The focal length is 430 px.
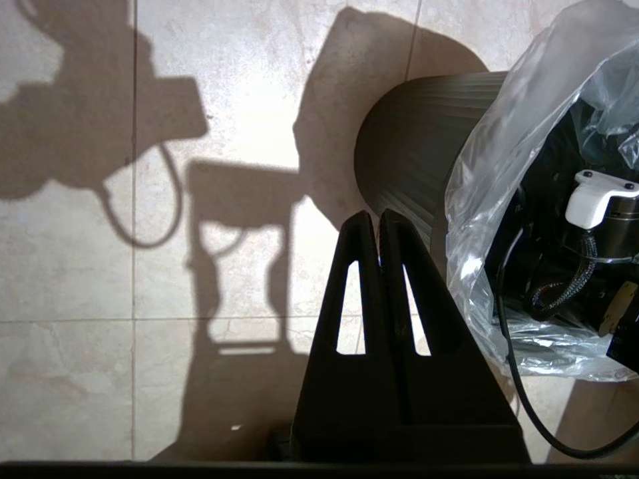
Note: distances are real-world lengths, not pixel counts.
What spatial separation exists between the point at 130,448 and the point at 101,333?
182mm

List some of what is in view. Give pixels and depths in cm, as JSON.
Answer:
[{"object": "tiled floor", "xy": [11, 372], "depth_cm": 52.1}]

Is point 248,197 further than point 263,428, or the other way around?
point 263,428

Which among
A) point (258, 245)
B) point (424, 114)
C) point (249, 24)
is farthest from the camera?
point (258, 245)

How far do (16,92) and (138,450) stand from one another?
1.544 ft

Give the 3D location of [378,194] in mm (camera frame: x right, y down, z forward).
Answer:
(65, -52, 498)

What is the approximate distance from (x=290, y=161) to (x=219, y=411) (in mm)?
365

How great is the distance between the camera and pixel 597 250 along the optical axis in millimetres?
287

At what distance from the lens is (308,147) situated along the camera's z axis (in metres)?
0.536

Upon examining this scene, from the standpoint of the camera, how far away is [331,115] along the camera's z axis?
0.533 metres

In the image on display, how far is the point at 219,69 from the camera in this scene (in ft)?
1.593

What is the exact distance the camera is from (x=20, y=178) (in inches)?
18.21

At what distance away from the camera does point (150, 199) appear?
1.656 ft

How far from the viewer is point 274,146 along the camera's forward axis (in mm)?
525

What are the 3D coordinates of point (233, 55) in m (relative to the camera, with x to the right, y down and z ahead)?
(-0.097, -0.205, 0.485)

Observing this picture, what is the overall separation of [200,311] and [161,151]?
205 mm

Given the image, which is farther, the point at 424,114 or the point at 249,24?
the point at 249,24

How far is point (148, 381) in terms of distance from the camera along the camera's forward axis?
0.572m
